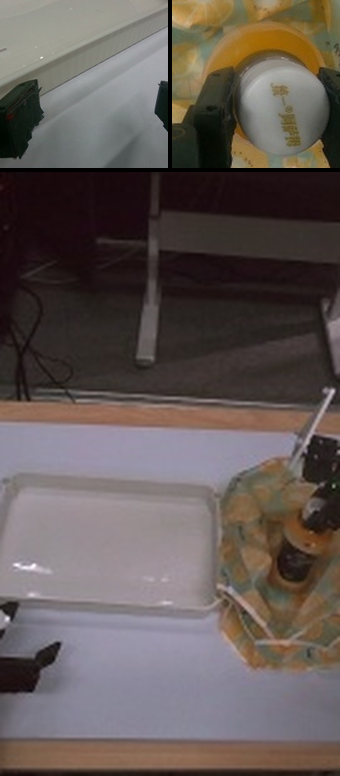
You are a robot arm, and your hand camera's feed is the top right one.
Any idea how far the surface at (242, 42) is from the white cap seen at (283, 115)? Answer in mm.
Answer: Close to 49 mm.
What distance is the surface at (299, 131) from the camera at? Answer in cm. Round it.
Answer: I'd estimate 9 cm.
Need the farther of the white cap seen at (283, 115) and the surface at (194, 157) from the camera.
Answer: My answer is the white cap seen at (283, 115).
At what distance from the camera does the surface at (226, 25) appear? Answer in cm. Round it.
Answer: 18 cm from the camera.
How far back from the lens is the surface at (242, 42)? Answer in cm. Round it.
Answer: I'd estimate 12 cm.
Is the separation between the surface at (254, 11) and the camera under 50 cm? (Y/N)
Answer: Y
